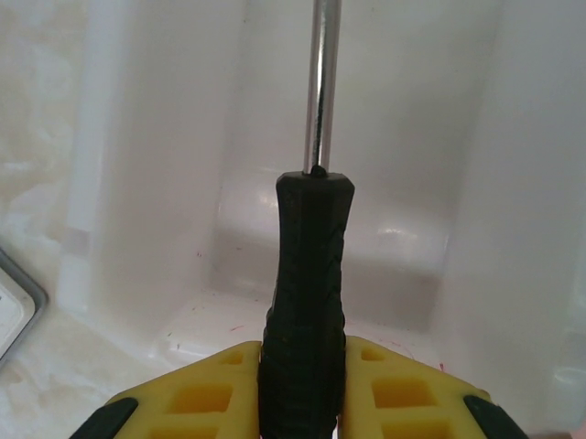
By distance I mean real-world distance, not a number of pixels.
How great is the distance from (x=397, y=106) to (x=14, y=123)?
0.179 meters

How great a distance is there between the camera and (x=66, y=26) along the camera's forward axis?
16.3cm

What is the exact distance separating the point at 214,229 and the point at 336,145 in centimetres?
6.5

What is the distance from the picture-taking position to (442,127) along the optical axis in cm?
14.3

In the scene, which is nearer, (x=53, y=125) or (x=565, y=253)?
(x=565, y=253)

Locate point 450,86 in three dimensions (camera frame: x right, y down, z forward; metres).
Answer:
(0.062, -0.054, 0.141)

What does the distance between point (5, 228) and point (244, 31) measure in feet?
0.495

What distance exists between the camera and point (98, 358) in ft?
0.579

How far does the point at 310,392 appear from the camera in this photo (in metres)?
0.072

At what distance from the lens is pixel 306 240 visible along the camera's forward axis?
0.070 m

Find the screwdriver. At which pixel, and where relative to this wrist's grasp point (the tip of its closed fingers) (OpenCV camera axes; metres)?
[306,265], offset (0.002, -0.027, -0.023)

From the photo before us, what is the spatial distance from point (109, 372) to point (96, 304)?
0.035 meters

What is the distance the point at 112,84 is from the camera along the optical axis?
0.163 m

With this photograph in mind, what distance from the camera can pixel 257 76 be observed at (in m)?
0.152

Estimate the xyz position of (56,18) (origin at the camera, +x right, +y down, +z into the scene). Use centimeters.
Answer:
(-10.9, -9.4, 16.4)

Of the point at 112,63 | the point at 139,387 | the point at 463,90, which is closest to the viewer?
the point at 139,387

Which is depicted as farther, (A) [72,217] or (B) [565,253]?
(A) [72,217]

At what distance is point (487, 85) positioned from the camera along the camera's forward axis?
0.458 feet
